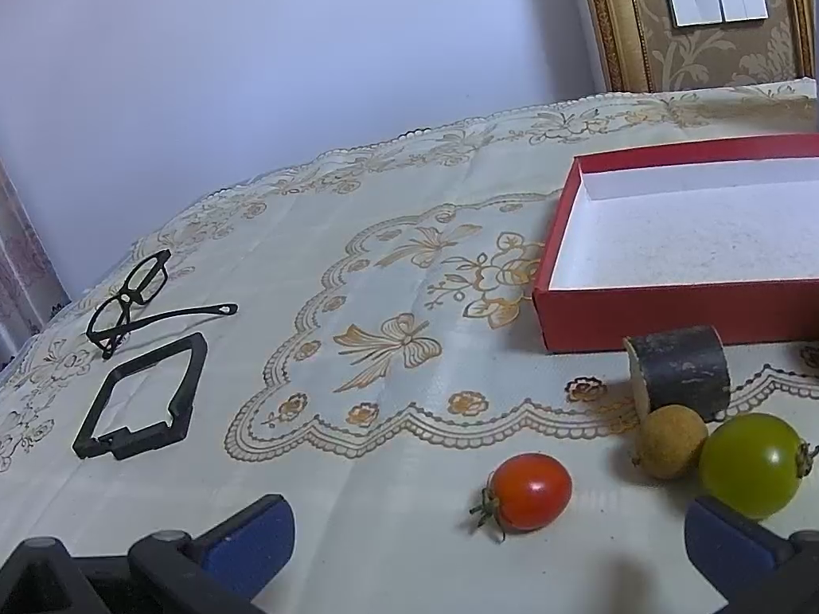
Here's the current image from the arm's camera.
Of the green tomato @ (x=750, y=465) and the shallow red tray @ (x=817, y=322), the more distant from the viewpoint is the shallow red tray.
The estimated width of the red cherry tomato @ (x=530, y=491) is 28 millimeters.
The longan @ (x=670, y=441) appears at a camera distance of 190 millimeters.
